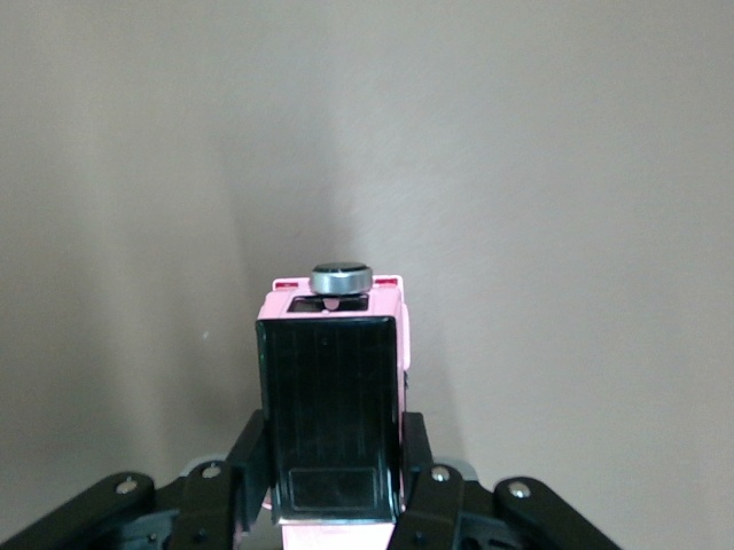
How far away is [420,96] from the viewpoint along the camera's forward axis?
0.856ft

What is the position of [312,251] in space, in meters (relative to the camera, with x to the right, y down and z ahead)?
(-0.034, -0.015, 0.263)

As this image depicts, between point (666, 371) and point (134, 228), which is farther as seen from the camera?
point (666, 371)

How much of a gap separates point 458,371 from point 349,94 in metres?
0.18

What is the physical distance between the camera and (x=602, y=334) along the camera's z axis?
0.910 feet

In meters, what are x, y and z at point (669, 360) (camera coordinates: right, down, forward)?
(0.191, 0.053, 0.281)

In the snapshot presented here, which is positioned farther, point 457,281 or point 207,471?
point 457,281

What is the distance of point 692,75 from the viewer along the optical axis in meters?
0.27

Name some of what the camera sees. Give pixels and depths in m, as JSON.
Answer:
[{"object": "jeep", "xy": [334, 390], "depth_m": 0.136}]

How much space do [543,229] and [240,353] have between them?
0.649 ft

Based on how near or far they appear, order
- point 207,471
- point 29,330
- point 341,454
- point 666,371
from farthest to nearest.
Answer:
point 666,371
point 29,330
point 341,454
point 207,471

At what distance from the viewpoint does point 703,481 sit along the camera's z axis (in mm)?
288

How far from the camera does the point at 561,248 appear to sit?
10.71 inches

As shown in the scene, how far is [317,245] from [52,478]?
0.21 meters

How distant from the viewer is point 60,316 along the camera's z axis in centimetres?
25.7

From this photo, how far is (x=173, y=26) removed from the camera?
0.821 feet

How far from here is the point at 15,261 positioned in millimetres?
253

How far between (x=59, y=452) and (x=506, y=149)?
323 millimetres
